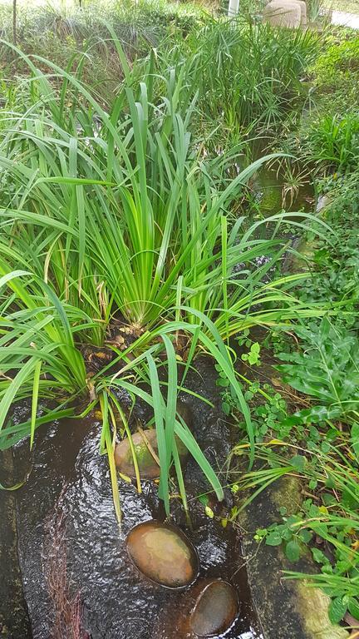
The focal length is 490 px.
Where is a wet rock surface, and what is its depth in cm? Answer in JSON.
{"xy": [163, 554], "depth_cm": 129.3}
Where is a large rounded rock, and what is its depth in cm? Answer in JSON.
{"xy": [146, 450], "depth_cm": 148.1}
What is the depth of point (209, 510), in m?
1.41
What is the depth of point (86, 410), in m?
1.55
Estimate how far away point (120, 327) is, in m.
1.81
